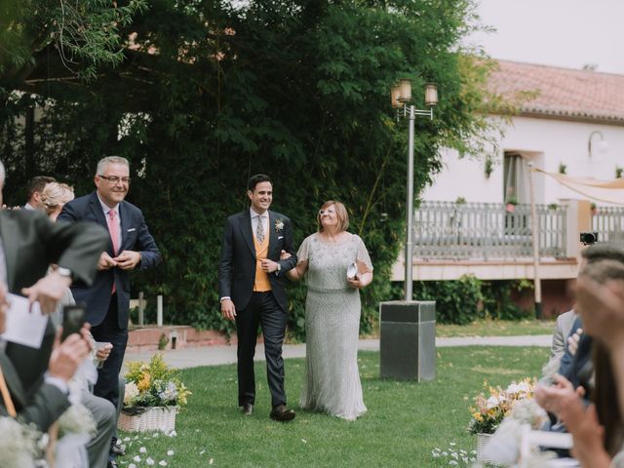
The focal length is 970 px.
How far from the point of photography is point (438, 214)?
21.8 metres

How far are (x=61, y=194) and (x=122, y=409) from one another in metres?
1.85

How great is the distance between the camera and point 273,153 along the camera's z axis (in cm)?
1455

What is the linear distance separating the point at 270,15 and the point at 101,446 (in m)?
9.99

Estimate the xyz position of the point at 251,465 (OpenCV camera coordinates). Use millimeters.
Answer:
(-440, 1673, 6996)

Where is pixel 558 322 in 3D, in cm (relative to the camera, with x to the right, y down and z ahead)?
(147, 53, 580)

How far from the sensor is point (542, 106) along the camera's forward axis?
29.8 meters

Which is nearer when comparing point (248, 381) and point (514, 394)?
point (514, 394)

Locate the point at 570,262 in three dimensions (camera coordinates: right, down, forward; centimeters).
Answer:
(625, 69, 2338)

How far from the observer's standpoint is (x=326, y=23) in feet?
44.0

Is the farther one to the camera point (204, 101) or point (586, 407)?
point (204, 101)

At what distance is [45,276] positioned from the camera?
360 centimetres

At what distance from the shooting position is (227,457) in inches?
286

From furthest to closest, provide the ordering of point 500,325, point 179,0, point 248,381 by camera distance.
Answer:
1. point 500,325
2. point 179,0
3. point 248,381

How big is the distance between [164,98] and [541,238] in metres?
12.0

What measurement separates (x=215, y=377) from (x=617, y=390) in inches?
356

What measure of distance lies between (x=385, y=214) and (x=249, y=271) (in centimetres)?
859

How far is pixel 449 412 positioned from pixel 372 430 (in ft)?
4.19

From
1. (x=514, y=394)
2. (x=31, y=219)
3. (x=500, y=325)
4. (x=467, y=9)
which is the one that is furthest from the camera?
(x=500, y=325)

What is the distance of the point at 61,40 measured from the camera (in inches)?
400

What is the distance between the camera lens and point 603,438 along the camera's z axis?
303cm

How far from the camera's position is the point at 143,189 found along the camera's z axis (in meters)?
15.3

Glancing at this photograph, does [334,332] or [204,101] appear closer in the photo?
[334,332]
